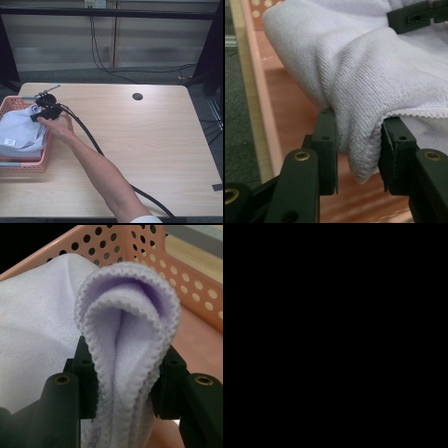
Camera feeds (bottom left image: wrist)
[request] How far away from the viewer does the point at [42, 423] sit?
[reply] About 5.0 cm
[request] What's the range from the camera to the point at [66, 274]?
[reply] About 17.2 cm
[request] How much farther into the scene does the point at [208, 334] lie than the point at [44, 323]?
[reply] About 5.2 cm
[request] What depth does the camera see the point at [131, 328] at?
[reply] About 7.5 cm
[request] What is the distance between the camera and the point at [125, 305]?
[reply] About 6.4 cm
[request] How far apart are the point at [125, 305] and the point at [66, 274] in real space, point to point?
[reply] About 12.5 cm
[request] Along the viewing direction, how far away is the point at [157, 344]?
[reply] About 6.8 cm
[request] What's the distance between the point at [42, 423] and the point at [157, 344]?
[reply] About 4.2 cm
